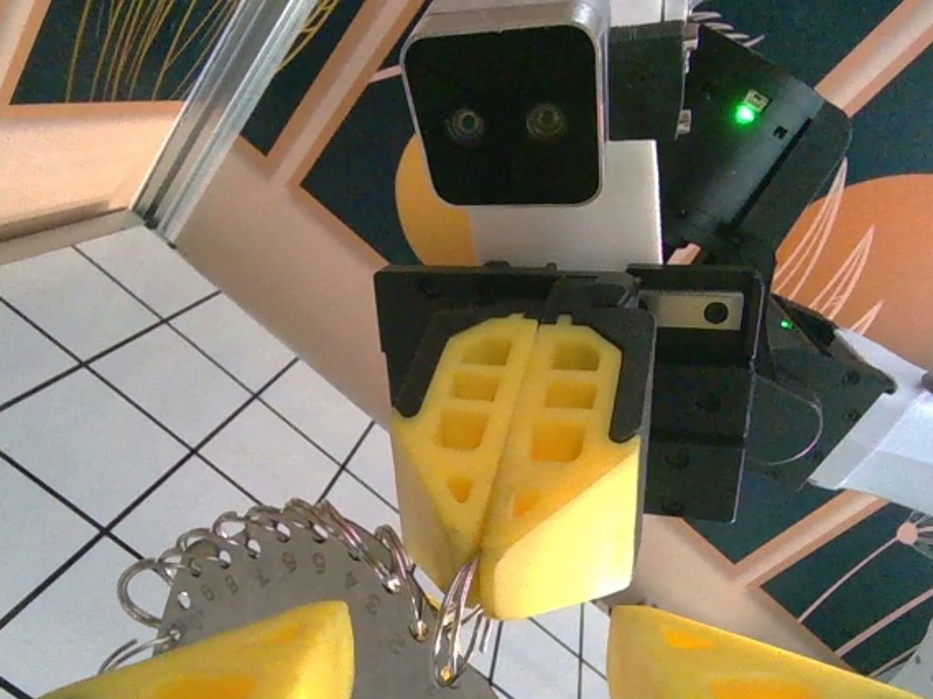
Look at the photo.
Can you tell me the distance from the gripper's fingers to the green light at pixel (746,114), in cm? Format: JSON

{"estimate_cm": 18.8}

